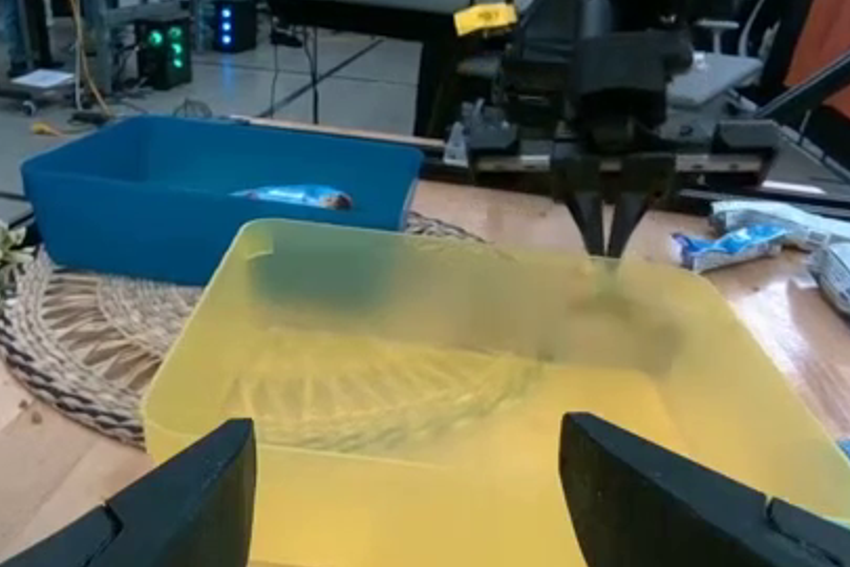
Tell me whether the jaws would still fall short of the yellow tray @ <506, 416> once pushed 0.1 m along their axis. yes
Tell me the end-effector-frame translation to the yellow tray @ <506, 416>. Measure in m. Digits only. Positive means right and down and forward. 0.08, 0.12, 0.23
